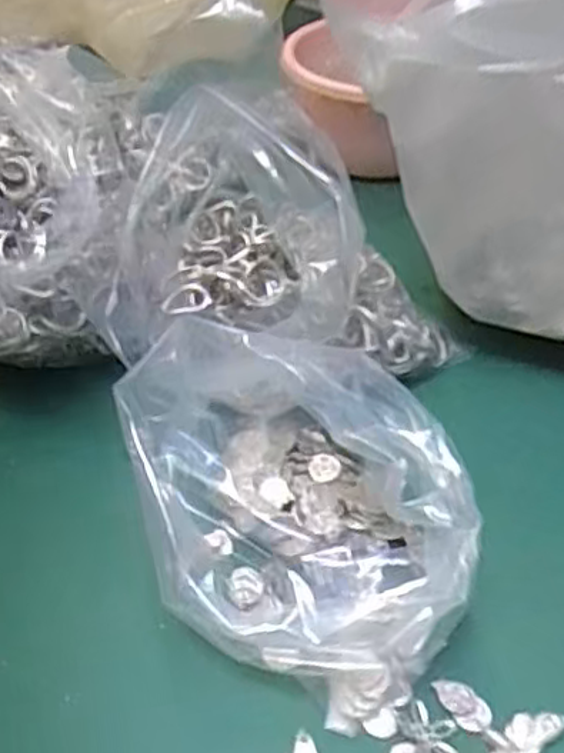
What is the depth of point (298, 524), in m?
0.322
